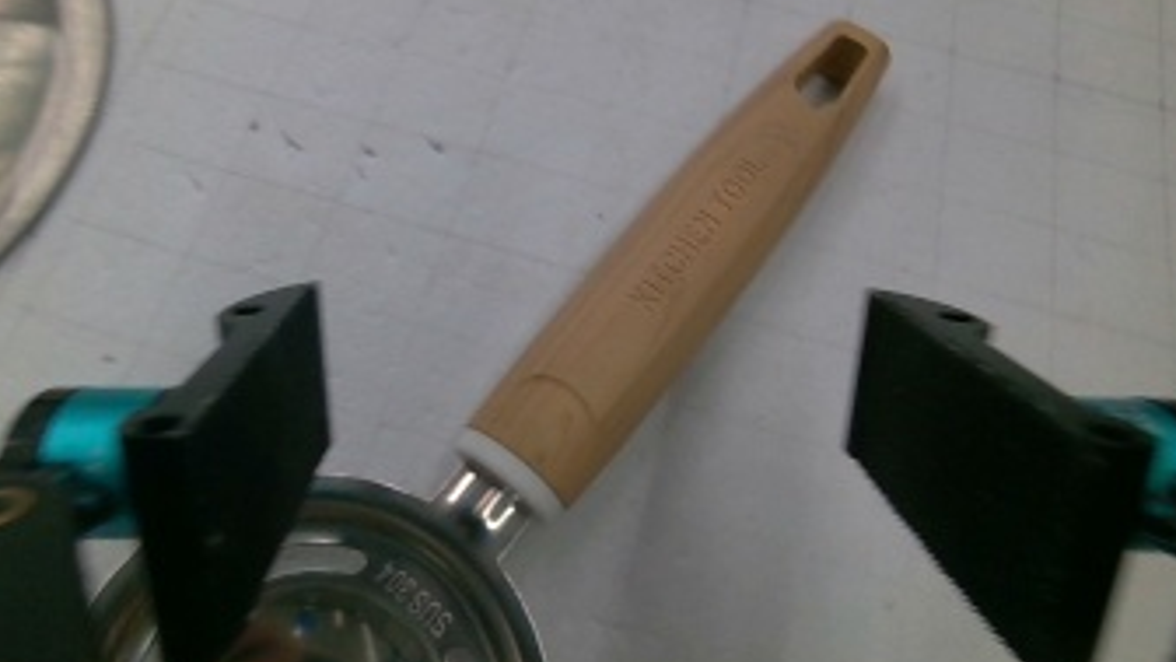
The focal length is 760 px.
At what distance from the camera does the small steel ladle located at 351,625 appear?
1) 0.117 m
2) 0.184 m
1
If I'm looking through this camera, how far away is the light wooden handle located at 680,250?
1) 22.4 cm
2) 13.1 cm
2
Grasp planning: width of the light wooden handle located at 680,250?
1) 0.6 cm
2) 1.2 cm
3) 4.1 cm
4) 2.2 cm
4
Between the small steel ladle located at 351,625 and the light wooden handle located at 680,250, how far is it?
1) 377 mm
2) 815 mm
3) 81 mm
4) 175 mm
3
